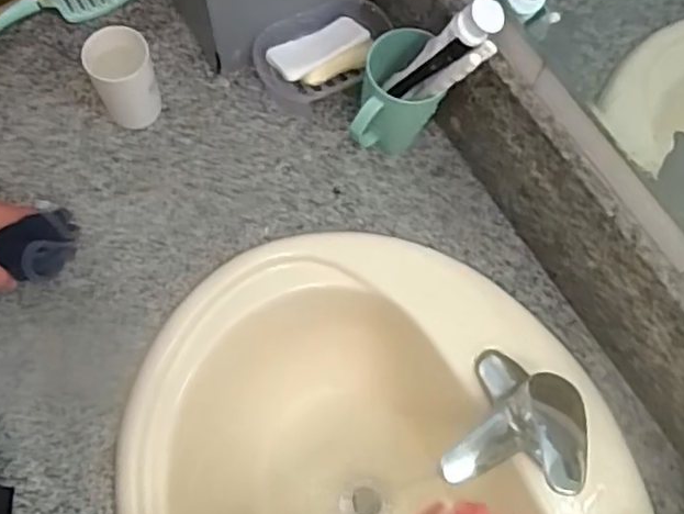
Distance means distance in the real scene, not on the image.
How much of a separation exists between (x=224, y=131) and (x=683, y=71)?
0.530m

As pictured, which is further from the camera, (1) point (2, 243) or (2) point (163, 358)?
(2) point (163, 358)

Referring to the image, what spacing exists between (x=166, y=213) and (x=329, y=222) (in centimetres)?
17.0

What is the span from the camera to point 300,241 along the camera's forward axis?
67.9cm

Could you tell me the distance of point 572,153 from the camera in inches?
22.70

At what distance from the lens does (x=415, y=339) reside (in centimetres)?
67.3

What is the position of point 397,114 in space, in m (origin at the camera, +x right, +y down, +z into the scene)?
(0.054, -0.138, 0.656)

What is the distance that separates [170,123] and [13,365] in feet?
0.973

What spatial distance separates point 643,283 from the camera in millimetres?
570

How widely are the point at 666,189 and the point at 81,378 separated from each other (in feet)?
1.738

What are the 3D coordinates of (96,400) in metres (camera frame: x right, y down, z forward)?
(-0.232, 0.135, 0.619)

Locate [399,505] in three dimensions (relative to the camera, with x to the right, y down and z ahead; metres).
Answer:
(0.061, 0.267, 0.719)

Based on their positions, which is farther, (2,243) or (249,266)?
(249,266)

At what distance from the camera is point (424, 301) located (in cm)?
66.7

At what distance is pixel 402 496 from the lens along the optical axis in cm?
71.9

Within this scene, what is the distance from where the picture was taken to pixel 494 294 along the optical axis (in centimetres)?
68.0

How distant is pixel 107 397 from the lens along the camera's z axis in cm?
62.1

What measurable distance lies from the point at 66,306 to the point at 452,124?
43.9 centimetres

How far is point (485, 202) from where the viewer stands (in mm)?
719

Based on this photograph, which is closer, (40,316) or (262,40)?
(40,316)

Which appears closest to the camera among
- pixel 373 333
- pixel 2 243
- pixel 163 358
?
pixel 2 243

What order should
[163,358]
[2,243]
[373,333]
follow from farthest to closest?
[373,333]
[163,358]
[2,243]

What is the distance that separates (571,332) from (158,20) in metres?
0.566
